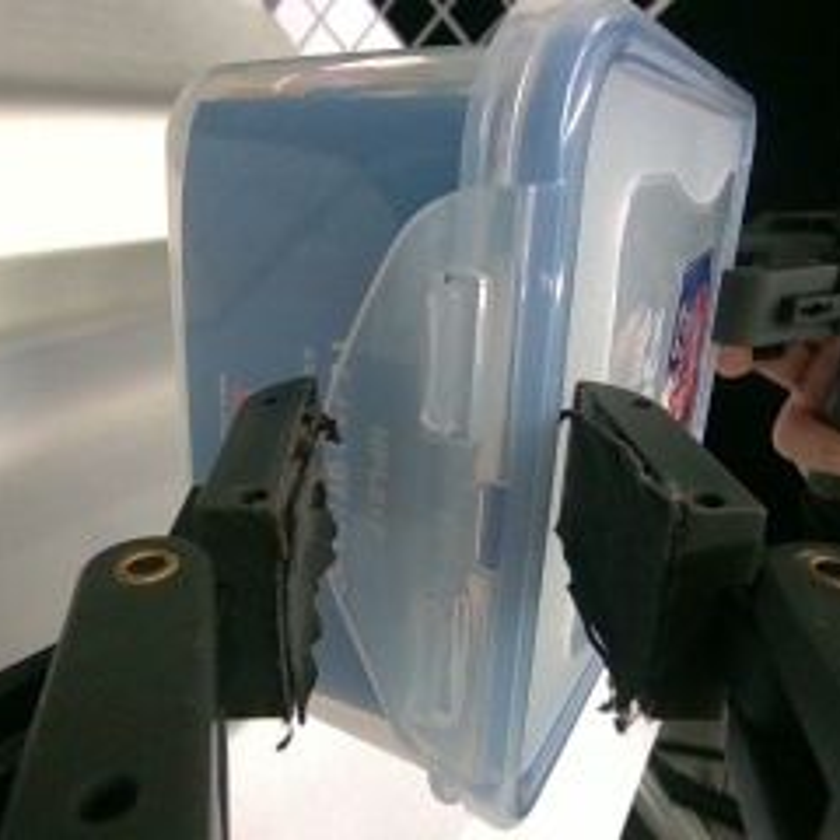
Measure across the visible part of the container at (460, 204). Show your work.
Real size ≈ 12.1 cm
Opposite edges: (367, 703), (477, 47)
Size in the image = sqrt((477 - 367)^2 + (703 - 47)^2) = 665 px
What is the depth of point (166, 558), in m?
0.073
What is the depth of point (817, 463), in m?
0.302
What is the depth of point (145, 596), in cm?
6.6
